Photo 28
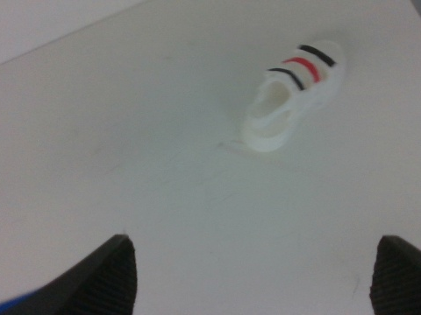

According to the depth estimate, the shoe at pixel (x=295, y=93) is 344 millimeters from the camera.
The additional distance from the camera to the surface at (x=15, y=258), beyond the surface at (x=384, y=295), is 326 millimeters.
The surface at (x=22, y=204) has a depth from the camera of 453 millimeters.
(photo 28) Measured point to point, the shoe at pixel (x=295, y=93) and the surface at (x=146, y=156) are 173 millimeters apart.
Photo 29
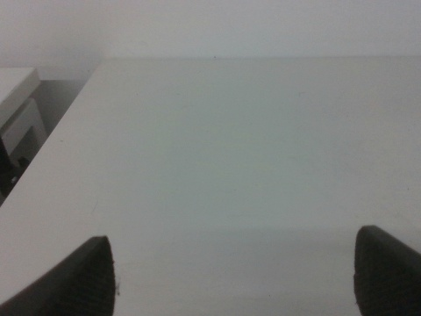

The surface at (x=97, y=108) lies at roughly 498 millimeters from the camera.
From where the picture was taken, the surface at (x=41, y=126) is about 636 millimeters away.
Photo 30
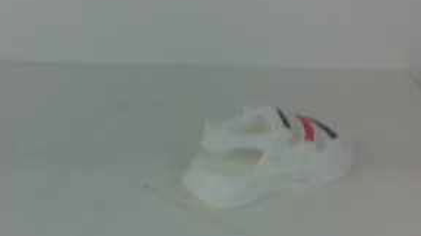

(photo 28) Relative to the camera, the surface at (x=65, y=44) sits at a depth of 513 millimeters.
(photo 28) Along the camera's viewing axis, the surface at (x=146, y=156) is 426 millimeters out.
